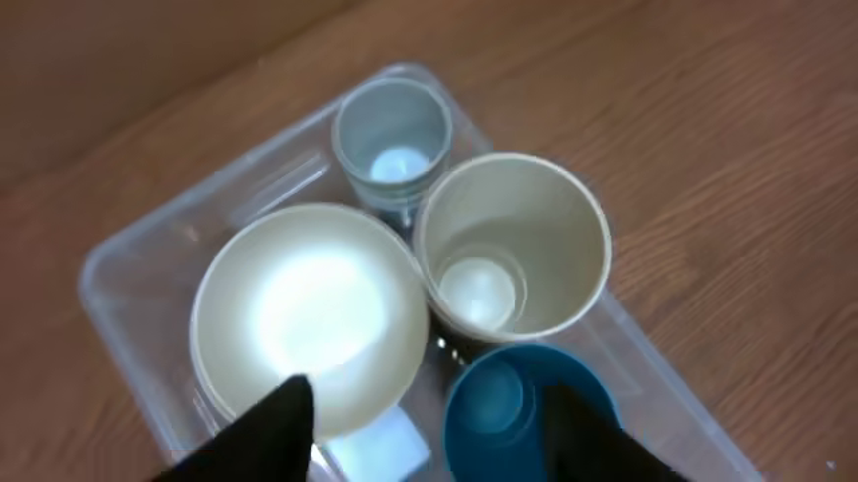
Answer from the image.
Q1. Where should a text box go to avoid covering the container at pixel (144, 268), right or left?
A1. right

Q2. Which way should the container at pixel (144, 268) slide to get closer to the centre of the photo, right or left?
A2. right

